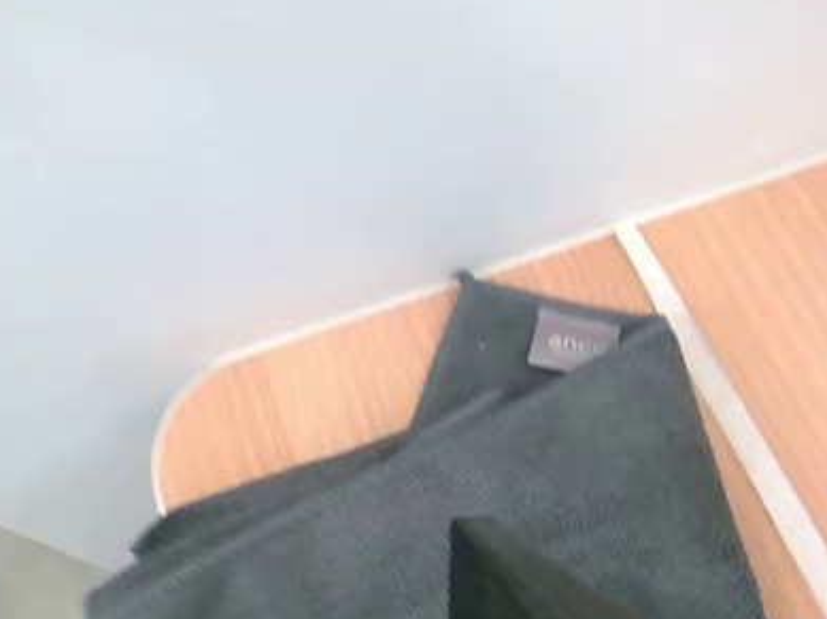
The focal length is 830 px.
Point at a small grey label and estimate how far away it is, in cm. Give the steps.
Location: (577, 343)
Edge pixels: (532, 335), (605, 351)
Span in pixels = sqrt((605 - 532)**2 + (351 - 335)**2) = 75 px
True span ~ 3.2 cm
Depth = focal length * true span / span in pixels = 830 * 3.2 / 75 = 35.4 cm
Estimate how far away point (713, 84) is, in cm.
26.7
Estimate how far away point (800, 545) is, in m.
0.305
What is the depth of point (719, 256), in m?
0.361
